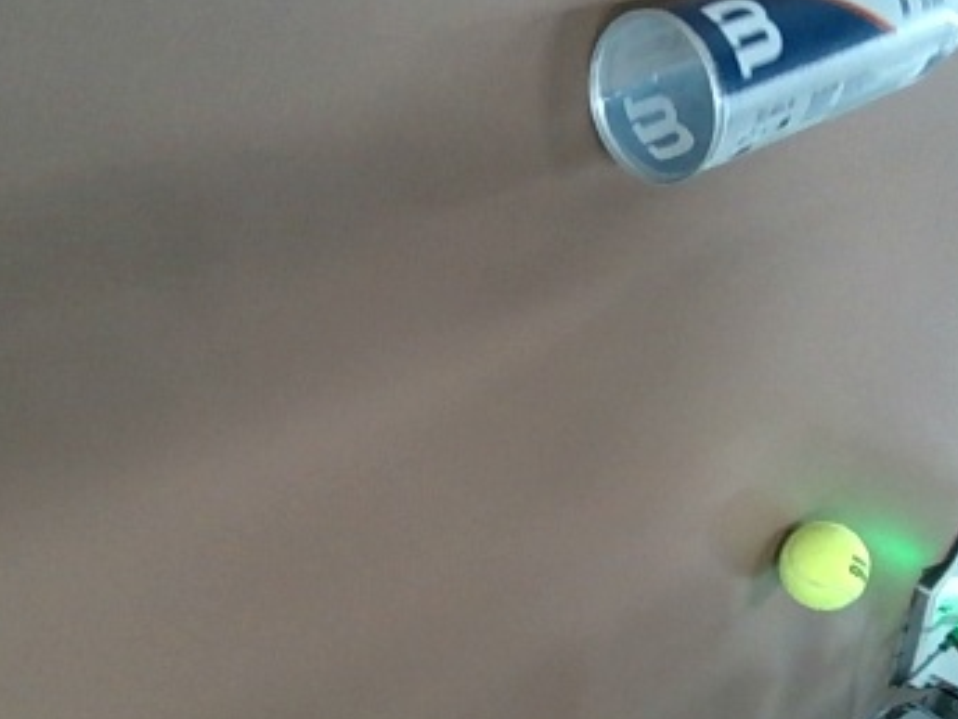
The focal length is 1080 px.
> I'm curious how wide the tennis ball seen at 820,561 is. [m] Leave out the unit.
0.065
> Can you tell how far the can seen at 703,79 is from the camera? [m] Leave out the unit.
0.463
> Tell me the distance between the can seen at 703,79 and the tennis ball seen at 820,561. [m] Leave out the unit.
0.434
